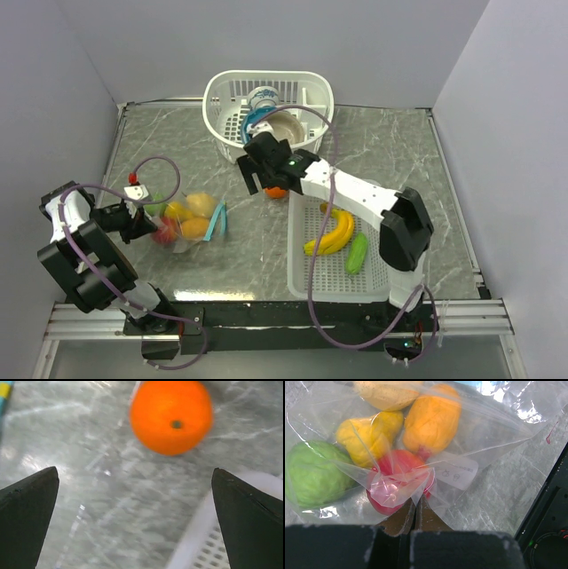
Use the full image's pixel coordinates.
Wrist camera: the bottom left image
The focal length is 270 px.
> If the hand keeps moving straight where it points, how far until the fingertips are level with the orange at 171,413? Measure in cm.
Around 8.5 cm.
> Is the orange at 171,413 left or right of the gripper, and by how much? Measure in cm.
Right: 2.8 cm.
